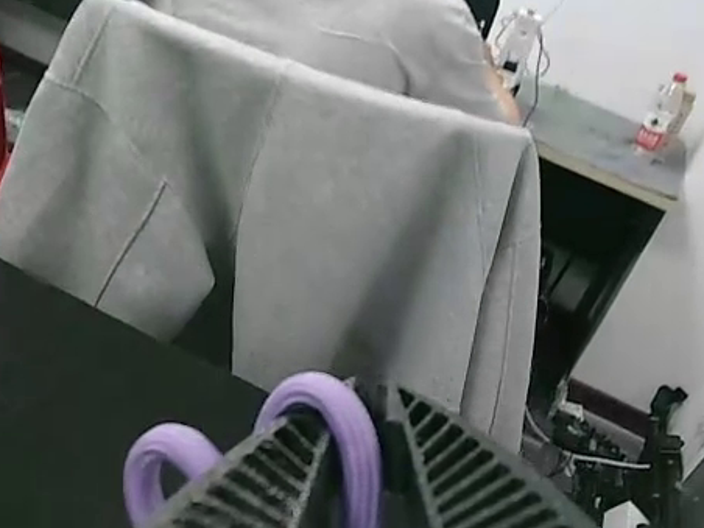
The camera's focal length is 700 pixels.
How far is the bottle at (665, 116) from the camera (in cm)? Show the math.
Physical size ~ 20.3 cm
Edge pixels: (648, 152), (686, 76)
Size in the image = sqrt((686 - 648)**2 + (152 - 76)**2) = 85 px
Distance = focal length * physical size / size in the image = 700 * 20.3 / 85 = 167.2 cm
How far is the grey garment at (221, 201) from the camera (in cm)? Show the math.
Physical size ~ 56.5 cm
Edge pixels: (20, 134), (534, 306)
Size in the image = sqrt((534 - 20)**2 + (306 - 134)**2) = 542 px
Distance = focal length * physical size / size in the image = 700 * 56.5 / 542 = 73.0 cm
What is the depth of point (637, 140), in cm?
183.8
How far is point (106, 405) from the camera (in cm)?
54.4
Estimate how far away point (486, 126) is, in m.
0.702
